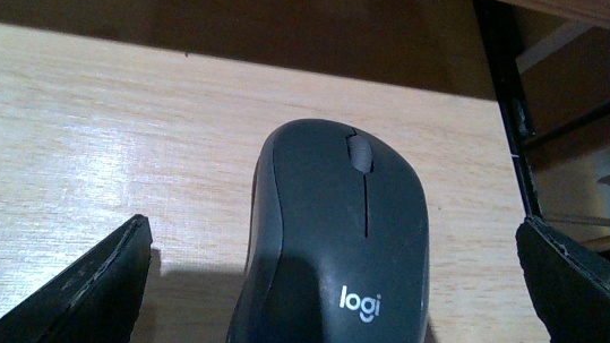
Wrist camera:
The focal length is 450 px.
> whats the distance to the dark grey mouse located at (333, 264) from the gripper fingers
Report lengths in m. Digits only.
0.015
